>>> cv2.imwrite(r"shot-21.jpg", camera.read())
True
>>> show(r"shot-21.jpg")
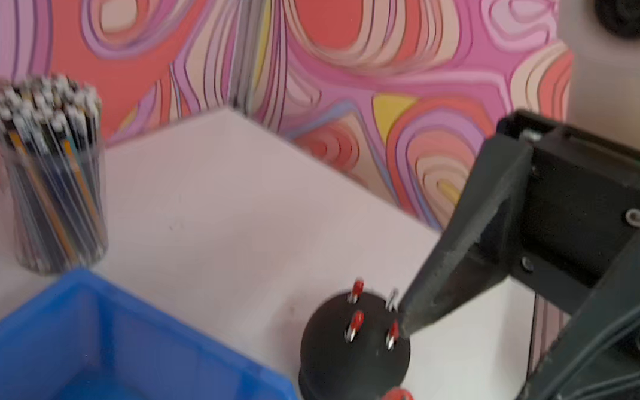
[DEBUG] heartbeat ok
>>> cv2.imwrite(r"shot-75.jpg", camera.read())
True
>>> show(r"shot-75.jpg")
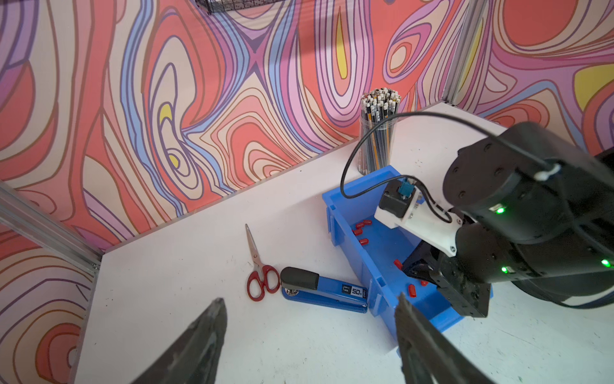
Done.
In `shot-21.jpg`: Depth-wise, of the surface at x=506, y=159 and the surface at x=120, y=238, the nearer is the surface at x=506, y=159.
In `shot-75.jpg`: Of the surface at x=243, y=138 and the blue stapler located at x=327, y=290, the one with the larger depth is the surface at x=243, y=138.
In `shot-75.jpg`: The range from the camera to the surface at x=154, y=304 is 41.4 centimeters.
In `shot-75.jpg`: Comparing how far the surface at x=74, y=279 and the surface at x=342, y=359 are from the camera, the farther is the surface at x=74, y=279.
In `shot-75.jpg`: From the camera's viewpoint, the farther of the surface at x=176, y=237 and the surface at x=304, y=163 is the surface at x=304, y=163.
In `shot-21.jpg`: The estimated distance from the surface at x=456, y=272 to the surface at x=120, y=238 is 50.5 centimeters.
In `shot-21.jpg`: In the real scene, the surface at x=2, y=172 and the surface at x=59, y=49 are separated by 23.0 centimeters, point to point.
